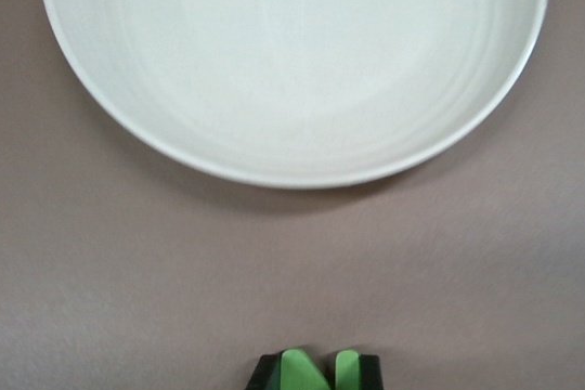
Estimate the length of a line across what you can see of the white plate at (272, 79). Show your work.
Real size ≈ 15.8 cm
Edge pixels: (80, 79), (515, 79)
Size in the image = 515 - 80 = 435 px
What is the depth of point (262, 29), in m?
0.18
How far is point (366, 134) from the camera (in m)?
0.17
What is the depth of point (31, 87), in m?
0.17
